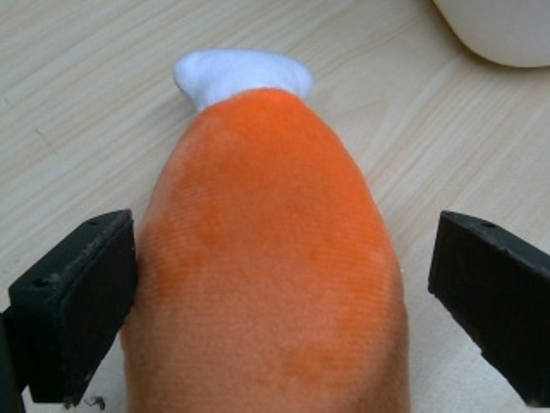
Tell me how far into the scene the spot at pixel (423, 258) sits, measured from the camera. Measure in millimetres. That's 139 mm.
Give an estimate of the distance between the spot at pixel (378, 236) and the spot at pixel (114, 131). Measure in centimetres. That's roughly 13 cm.
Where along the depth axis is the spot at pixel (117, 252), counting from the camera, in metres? Around 0.08 m.
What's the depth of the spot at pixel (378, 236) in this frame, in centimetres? It's roughly 8 cm from the lens.
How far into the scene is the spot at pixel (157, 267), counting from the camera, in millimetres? Approximately 78 mm.
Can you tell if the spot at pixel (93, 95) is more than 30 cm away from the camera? no
